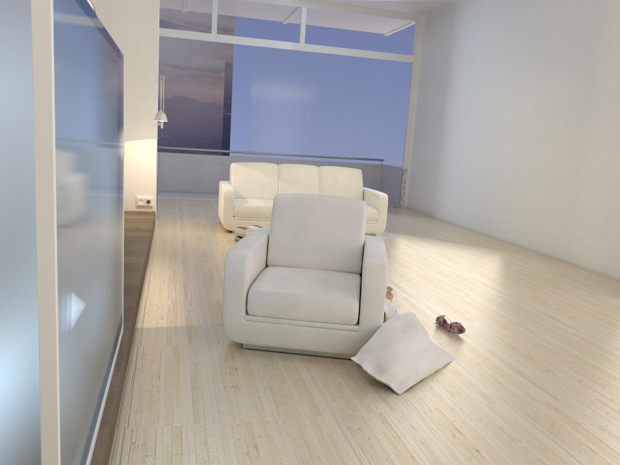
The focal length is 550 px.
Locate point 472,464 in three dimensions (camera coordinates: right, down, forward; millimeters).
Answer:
(643, 918, 2154)

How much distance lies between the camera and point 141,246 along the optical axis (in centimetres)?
493

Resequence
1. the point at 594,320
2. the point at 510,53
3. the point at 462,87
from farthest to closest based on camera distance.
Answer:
1. the point at 462,87
2. the point at 510,53
3. the point at 594,320

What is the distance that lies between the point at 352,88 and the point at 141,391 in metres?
8.35

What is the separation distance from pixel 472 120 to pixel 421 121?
1821 mm

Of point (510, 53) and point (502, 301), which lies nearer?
point (502, 301)

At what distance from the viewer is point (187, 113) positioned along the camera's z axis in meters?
15.3

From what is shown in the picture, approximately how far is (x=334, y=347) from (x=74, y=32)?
87.0 inches

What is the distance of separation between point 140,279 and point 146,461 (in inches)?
78.9

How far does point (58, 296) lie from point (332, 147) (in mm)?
9167

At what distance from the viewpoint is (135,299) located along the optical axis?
3.42 meters

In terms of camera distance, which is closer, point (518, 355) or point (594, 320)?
point (518, 355)

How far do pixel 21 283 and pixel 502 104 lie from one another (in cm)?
752

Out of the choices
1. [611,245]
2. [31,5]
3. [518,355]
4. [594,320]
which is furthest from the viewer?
[611,245]

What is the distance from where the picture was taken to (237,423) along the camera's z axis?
235 cm

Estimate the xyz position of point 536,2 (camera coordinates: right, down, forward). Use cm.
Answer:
(288, -293, 696)

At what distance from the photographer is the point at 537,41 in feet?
22.7

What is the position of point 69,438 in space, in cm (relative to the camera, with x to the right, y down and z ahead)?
(-60, 52, 137)

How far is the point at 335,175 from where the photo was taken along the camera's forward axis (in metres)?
7.63

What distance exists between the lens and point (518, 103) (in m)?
7.26

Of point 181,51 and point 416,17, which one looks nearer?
point 416,17

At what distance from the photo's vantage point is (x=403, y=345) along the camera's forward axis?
2.91 m

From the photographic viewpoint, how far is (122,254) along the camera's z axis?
2.72m
